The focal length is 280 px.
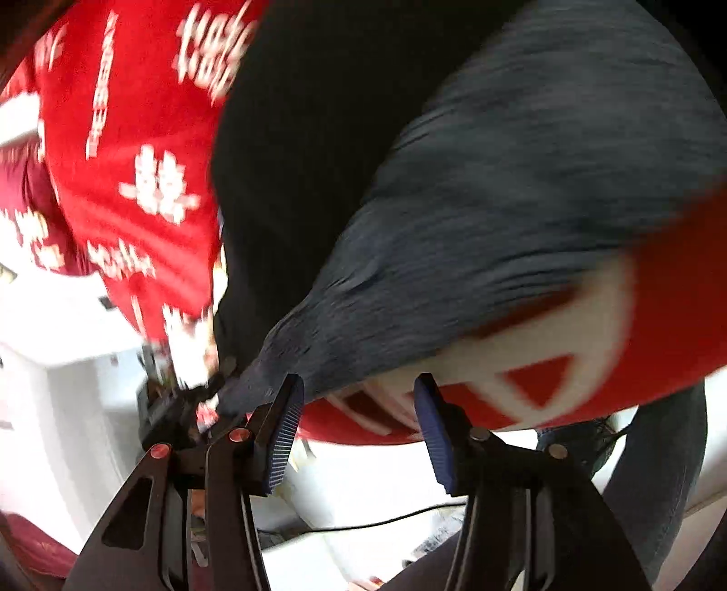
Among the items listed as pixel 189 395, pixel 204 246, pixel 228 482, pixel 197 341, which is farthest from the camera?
pixel 197 341

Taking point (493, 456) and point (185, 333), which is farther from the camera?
point (185, 333)

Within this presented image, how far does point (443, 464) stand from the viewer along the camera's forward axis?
0.072m

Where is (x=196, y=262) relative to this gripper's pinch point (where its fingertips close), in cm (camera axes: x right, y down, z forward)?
(-44.3, -16.6, 54.1)

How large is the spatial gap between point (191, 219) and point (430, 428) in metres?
0.637

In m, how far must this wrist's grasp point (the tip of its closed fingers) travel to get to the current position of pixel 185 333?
1.185

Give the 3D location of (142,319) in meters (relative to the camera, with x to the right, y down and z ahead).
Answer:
(-1.002, 0.045, 1.025)

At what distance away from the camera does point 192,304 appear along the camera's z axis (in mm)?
899

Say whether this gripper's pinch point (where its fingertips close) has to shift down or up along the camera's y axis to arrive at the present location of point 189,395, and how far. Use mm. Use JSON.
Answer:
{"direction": "down", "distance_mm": 42}

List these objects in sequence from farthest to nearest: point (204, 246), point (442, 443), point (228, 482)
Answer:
1. point (204, 246)
2. point (442, 443)
3. point (228, 482)

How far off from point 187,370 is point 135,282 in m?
0.506

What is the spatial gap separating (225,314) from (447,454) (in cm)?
27.4

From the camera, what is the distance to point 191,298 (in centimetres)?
85.8

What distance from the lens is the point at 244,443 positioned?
7.3 cm

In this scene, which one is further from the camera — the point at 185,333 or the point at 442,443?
the point at 185,333

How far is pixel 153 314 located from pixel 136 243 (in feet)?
1.759

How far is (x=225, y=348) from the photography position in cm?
30.3

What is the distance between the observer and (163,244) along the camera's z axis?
1.950 ft

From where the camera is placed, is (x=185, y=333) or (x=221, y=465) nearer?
(x=221, y=465)

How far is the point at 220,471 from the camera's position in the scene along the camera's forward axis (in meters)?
0.059

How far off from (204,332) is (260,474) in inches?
41.00

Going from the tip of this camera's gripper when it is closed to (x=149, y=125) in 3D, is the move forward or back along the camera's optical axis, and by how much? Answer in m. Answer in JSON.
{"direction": "forward", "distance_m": 0.180}

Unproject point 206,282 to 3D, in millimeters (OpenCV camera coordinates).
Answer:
(-459, -83, 767)

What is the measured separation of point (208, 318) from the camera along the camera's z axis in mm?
914

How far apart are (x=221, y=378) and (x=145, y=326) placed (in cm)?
126.1

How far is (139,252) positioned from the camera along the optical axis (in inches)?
24.40

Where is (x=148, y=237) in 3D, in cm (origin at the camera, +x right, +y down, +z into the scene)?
(-54.6, -18.9, 56.4)
